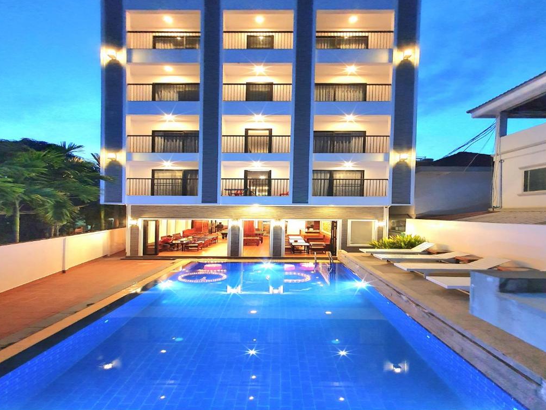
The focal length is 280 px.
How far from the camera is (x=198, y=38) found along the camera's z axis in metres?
15.8

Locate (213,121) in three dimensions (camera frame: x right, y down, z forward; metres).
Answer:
(-3.10, -4.39, 14.76)

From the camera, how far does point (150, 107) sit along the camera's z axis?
1488 cm

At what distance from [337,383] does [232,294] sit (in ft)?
17.0

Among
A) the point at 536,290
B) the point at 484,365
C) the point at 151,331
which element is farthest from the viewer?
the point at 151,331

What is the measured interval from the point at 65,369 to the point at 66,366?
0.09 meters

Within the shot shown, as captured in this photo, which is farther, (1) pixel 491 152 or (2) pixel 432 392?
(1) pixel 491 152

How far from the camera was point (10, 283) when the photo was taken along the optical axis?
8913mm

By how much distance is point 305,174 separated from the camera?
14.8 m

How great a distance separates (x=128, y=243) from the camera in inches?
607

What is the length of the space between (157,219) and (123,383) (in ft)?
38.3

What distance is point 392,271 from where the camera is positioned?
1083cm

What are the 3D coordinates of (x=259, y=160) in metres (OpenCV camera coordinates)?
(-0.72, -2.36, 14.77)

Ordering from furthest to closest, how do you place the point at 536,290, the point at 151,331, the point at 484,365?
the point at 151,331 > the point at 484,365 > the point at 536,290

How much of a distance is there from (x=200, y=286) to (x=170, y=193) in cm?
749

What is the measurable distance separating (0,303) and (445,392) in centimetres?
1087

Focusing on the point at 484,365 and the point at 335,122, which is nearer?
the point at 484,365

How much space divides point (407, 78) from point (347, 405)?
1531 cm

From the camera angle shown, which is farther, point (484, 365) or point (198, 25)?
point (198, 25)

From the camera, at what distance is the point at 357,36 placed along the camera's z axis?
15.7 m

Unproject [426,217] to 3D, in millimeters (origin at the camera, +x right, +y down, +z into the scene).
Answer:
(8598, 721, 15625)

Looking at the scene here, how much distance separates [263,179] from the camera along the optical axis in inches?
635

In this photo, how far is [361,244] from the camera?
53.3ft
